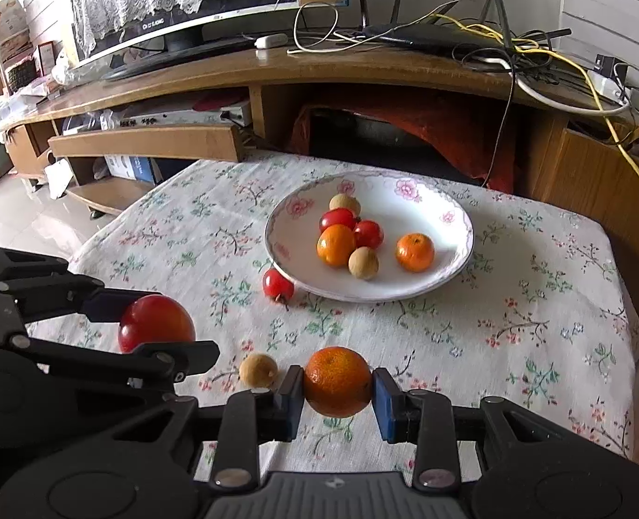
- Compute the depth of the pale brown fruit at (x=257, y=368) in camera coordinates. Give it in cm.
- 22.0 centimeters or so.
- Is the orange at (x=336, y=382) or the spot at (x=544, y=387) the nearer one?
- Pretty sure it's the orange at (x=336, y=382).
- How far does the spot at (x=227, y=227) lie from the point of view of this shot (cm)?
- Maybe 36.7 centimeters.
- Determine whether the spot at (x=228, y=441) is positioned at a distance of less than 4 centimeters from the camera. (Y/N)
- N
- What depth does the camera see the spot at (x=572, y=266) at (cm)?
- I'd estimate 27.3 centimeters.
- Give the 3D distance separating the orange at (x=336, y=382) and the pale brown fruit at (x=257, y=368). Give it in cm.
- roughly 10.9 centimeters
